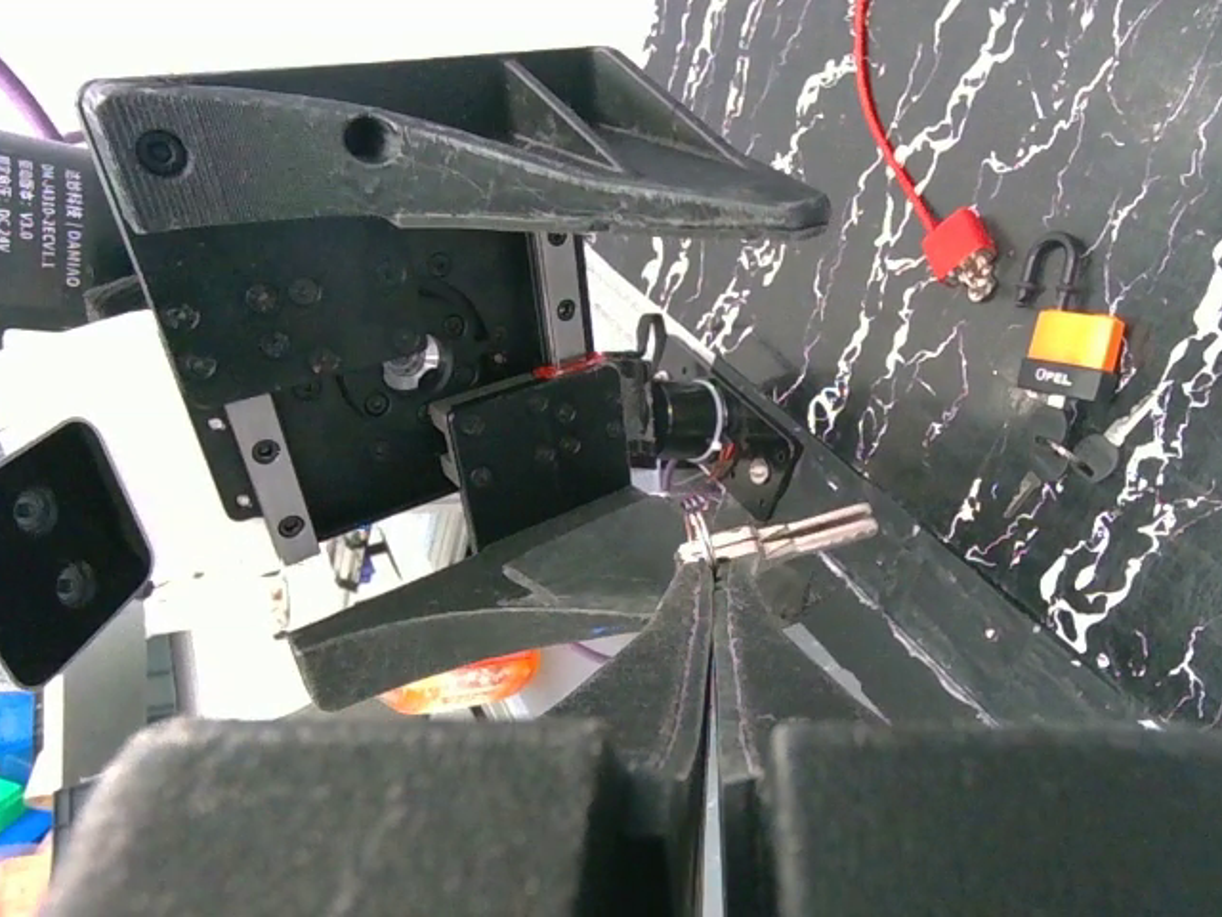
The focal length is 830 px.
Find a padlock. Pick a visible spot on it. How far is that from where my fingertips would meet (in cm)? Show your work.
Where the fingertips would meet: pixel (681, 565), depth ≈ 14.9 cm
Padlock: pixel (1075, 348), depth ≈ 40.7 cm
Forward = object depth - fingertip depth = 40.7 - 14.9 = 25.8 cm
Right of the fingertips ≈ 18.1 cm
Down from the fingertips ≈ -7.6 cm
Straight-line distance = √(forward² + right² + down²) = √(25.8² + 18.1² + (-7.6)²) = 32.4 cm
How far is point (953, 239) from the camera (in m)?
0.465
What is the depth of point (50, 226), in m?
0.195
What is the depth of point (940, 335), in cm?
49.7
